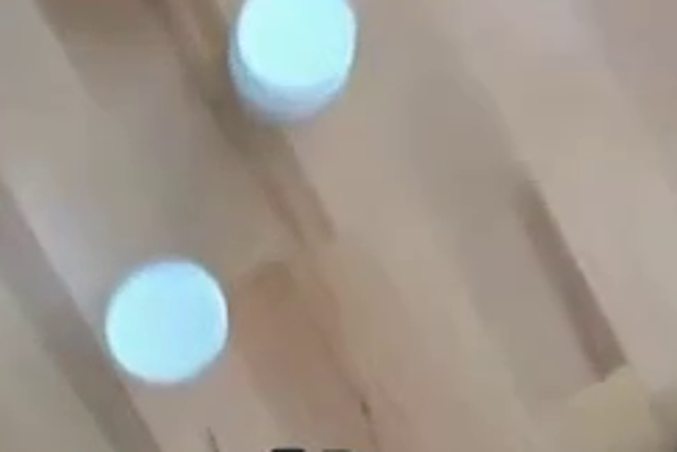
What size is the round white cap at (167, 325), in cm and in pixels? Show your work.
Physical size ≈ 3.7 cm
Opposite edges: (167, 262), (167, 384)
Size in pixels = 384 − 262 = 122 px
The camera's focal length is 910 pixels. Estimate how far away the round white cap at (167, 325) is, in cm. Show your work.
Distance from the camera = focal length × physical size / size in pixels = 910 × 3.7 / 122 = 27.6 cm
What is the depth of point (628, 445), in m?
0.357
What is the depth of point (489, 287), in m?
0.348
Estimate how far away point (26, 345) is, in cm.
34.9
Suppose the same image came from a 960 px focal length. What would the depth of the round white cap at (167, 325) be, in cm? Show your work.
Distance from the camera = focal length × physical size / size in pixels = 960 × 3.7 / 122 = 29.1 cm
